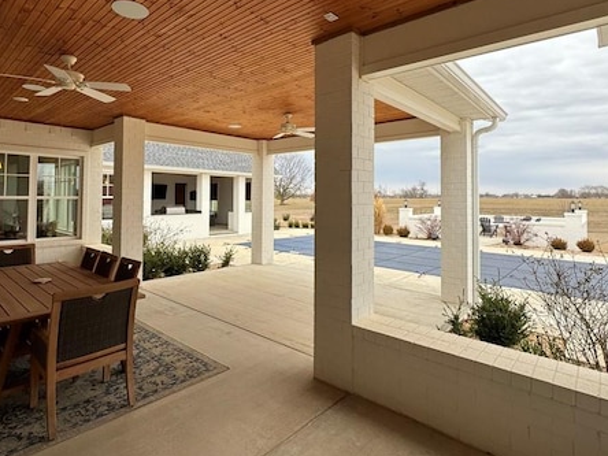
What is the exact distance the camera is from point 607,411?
2.04 metres

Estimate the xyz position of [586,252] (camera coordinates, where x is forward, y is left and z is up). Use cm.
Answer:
(1014, -718, -53)

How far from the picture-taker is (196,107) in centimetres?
507

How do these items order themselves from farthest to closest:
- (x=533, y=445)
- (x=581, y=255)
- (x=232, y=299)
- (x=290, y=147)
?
(x=581, y=255) → (x=290, y=147) → (x=232, y=299) → (x=533, y=445)

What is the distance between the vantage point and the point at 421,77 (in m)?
3.67

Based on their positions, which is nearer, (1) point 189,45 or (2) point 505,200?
(1) point 189,45

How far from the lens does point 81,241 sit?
22.0 feet

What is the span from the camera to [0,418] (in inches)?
95.7

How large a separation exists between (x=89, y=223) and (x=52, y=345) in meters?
5.37

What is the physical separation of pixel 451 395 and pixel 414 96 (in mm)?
3027

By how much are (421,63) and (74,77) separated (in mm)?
2981

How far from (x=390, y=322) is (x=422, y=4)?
2334 mm

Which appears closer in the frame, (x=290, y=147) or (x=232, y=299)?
(x=232, y=299)

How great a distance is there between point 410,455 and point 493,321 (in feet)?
6.06

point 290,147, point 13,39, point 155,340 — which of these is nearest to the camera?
point 13,39

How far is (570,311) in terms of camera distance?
3705mm

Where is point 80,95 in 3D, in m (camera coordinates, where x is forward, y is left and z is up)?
(4.34, 2.92, 1.74)

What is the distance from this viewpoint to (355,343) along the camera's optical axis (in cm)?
293

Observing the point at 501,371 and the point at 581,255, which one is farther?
the point at 581,255

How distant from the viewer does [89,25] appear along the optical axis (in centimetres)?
252

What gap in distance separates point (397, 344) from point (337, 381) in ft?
2.11

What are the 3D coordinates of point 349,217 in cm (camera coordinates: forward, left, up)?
(288, -34, 10)

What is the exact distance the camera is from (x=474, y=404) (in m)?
2.44
